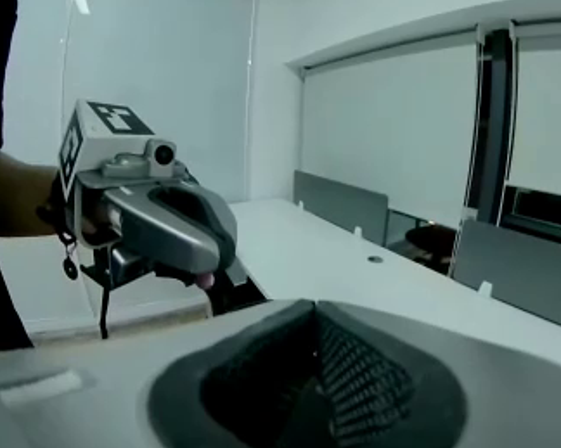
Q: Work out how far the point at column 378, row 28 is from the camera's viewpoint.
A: Roughly 37.8 in.
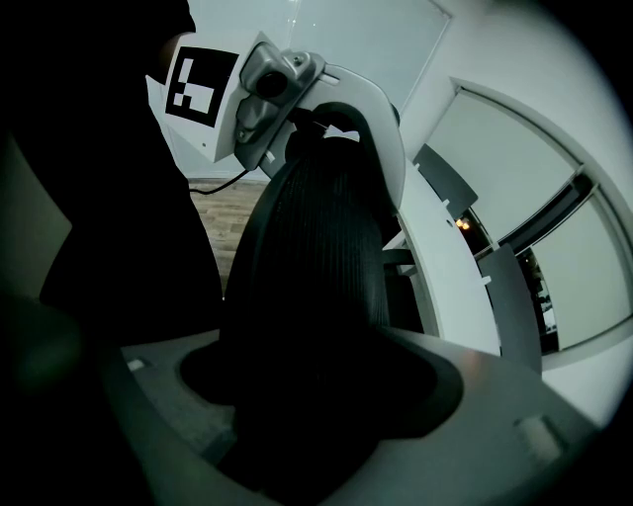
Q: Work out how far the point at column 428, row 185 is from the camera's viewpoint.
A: Roughly 42.3 in.
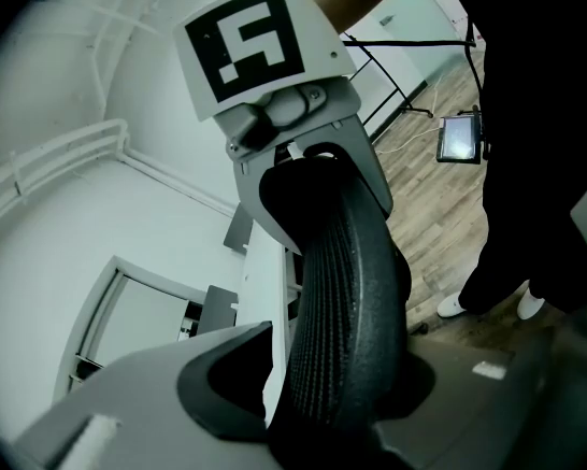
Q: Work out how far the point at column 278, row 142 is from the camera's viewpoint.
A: Roughly 4.9 in.
